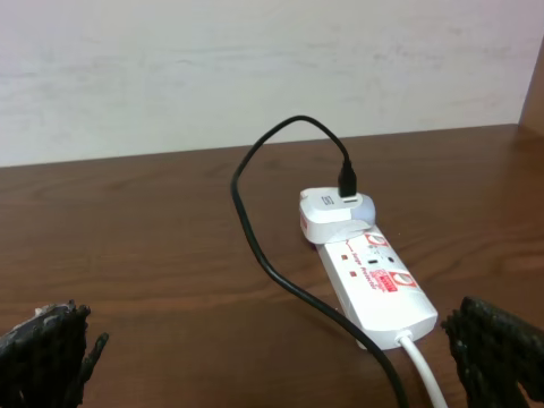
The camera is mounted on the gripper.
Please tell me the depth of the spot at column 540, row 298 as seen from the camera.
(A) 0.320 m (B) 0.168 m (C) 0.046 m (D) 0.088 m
(A) 0.320 m
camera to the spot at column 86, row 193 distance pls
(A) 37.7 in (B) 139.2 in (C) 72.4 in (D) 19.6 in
(D) 19.6 in
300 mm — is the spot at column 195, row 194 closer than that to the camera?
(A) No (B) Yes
(A) No
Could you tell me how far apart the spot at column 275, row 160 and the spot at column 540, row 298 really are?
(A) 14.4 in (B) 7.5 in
(A) 14.4 in
